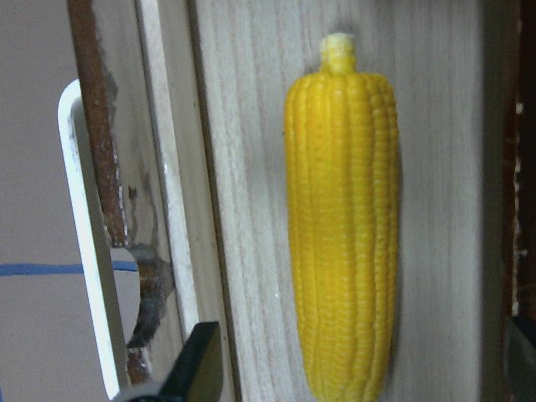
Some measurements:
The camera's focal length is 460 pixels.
How much approach distance remains between the fingertips and the corn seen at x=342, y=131?
=> Approx. 3.2 centimetres.
Is the robot's tool lined up with the corn, allowing 5 centimetres of error?
=> no
